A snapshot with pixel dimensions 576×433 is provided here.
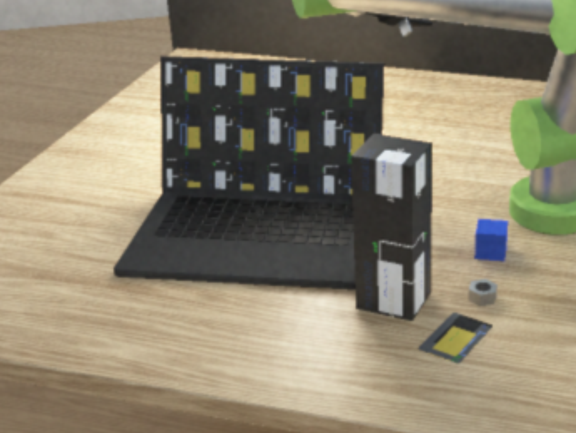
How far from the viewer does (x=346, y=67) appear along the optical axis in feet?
4.708

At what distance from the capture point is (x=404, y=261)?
1185 millimetres

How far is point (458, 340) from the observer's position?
118.2 centimetres

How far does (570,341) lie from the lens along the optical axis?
1165 mm

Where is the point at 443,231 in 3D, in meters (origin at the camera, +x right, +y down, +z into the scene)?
(0.212, 0.021, 1.400)

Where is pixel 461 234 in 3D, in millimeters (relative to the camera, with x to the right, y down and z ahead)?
(235, 25, 1389)

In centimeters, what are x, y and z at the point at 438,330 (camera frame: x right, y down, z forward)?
(17.6, 13.3, 120.1)

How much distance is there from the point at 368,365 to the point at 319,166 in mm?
395

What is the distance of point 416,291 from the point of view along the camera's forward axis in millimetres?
1214

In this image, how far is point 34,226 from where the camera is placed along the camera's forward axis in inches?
58.26

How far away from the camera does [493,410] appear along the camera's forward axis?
107.2 cm

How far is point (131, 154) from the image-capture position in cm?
166.6

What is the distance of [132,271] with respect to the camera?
1.339 m
